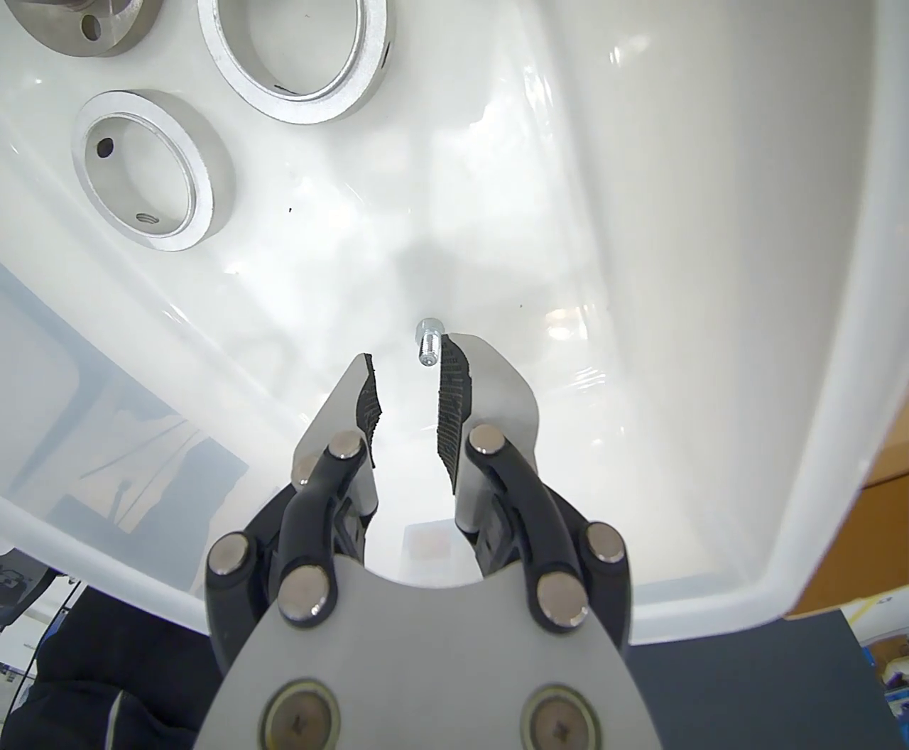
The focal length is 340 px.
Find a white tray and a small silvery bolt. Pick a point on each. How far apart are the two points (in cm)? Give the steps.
White tray: at (709, 283), depth ≈ 12.9 cm
Small silvery bolt: at (427, 343), depth ≈ 14.9 cm
Difference across the image ≈ 11.6 cm
Depth difference = 14.9 − 12.9 = 2.0 cm
Distance = √(difference across the image² + depth difference²) = √(11.6² + 2.0²) = 11.8 cm
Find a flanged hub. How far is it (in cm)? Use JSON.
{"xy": [108, 29], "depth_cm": 8.3}
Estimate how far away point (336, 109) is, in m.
0.091
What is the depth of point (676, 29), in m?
0.082
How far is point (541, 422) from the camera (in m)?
0.188
